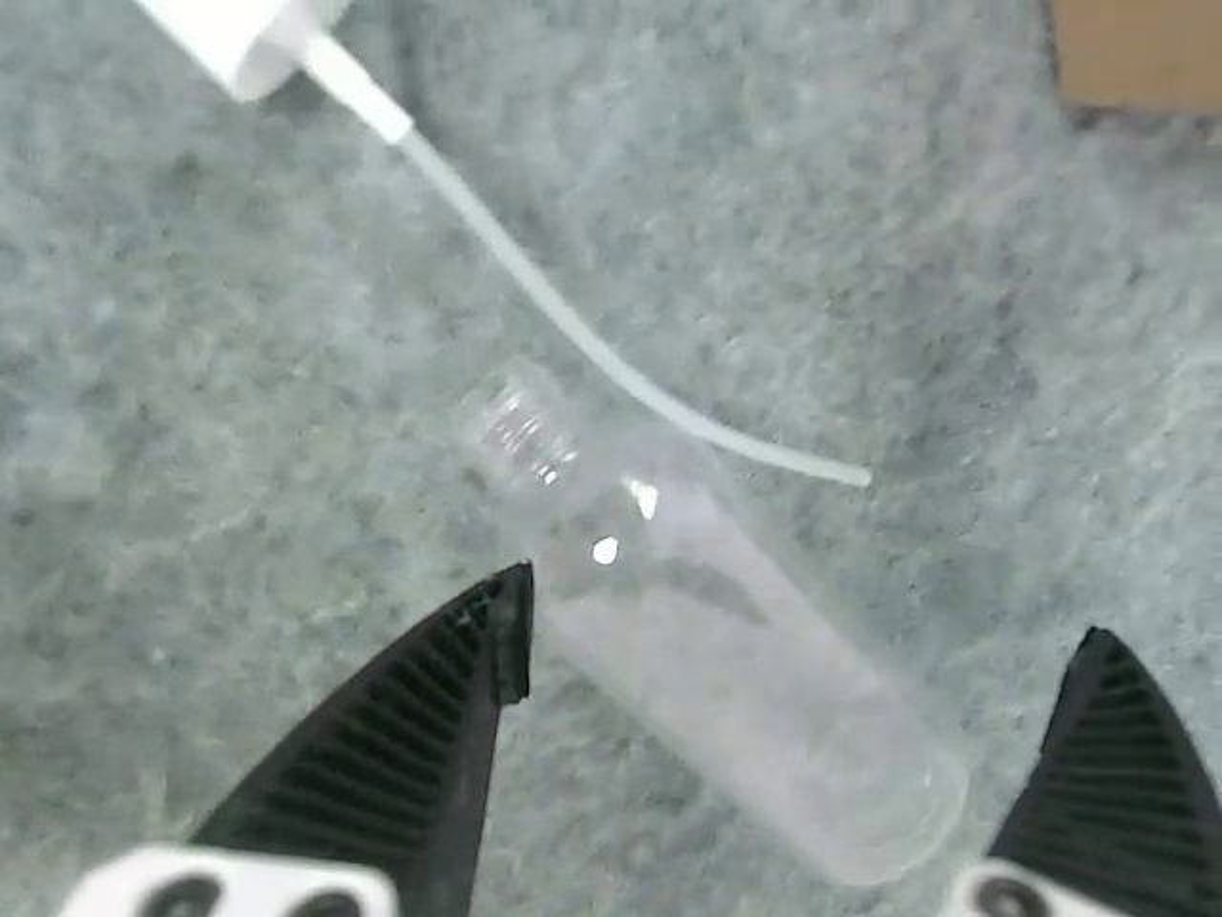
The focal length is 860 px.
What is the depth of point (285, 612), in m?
0.165
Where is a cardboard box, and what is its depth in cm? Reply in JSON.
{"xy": [1127, 52], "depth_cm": 13.4}
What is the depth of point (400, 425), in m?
0.157
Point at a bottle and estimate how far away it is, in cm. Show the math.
Pixel: (673, 606)
Opposite edges: (614, 698), (780, 559)
Size in the image = √((780 - 614)² + (698 - 559)²) = 217 px
Real size ≈ 4.7 cm
Depth = focal length × real size / size in the image = 860 × 4.7 / 217 = 18.6 cm
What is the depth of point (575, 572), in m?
0.174
